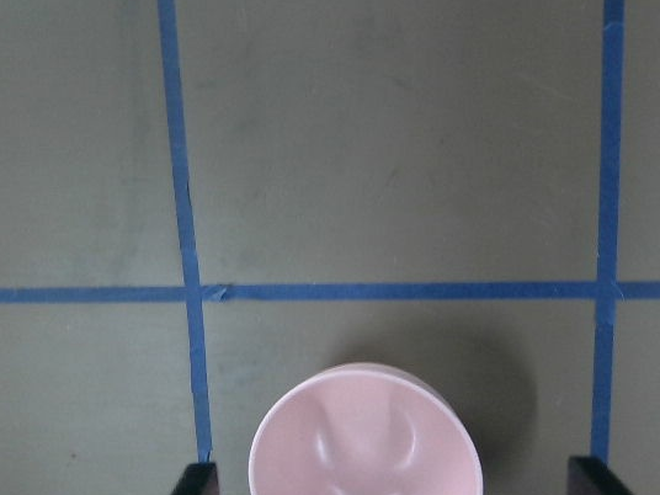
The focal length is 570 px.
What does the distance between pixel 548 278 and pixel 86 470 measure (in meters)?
0.31

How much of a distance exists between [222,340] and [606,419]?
0.735ft

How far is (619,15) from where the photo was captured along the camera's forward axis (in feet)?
0.92

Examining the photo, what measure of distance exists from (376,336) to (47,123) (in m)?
0.23

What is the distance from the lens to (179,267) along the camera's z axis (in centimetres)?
33.9

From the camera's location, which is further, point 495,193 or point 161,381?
point 161,381

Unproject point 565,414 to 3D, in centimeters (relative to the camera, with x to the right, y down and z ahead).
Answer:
(13.2, 9.4, 31.4)

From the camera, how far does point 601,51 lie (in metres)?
0.28

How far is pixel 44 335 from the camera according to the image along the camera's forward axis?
361 mm

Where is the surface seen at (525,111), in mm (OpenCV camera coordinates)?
(101, -70, 294)

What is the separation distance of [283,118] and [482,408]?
197 millimetres

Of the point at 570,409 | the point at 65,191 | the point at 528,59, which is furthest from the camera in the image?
the point at 65,191

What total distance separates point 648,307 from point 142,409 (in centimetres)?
30.1

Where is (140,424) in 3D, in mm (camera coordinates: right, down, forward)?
(-119, 111, 360)

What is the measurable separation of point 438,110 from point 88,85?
19.8 centimetres

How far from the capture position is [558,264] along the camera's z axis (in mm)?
303

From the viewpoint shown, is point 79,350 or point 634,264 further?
point 79,350

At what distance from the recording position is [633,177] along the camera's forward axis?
0.29 m

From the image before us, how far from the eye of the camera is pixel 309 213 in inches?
12.65

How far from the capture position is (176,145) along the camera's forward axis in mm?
328

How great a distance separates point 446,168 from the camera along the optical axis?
30.5 centimetres

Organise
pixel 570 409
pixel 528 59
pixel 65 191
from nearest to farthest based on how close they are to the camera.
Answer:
pixel 528 59 → pixel 570 409 → pixel 65 191

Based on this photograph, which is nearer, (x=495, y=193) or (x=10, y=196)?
(x=495, y=193)
